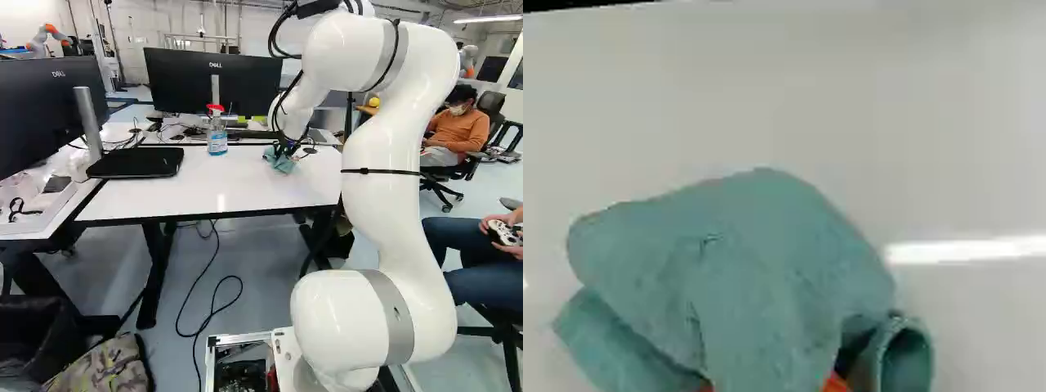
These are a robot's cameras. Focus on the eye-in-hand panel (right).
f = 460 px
depth from camera for the spot at pixel column 606, row 71
Roughly is fine. -> approx. 0.28 m
How far away does the spot at pixel column 542, row 158 sit from the point where this was shot? Roughly is fine. -> approx. 0.25 m
Which is at less depth: the spot at pixel column 529, row 356 or the spot at pixel column 581, row 81? -> the spot at pixel column 529, row 356
Which one's nearer, the spot at pixel column 566, row 89 or the spot at pixel column 962, row 329? -> the spot at pixel column 962, row 329
In this picture, how far from the camera is the spot at pixel column 898, row 160? Roughly is fine. -> approx. 0.26 m
What's the distance between the spot at pixel column 529, row 356 and the spot at pixel column 581, row 81? Roughly is fine. -> approx. 0.16 m
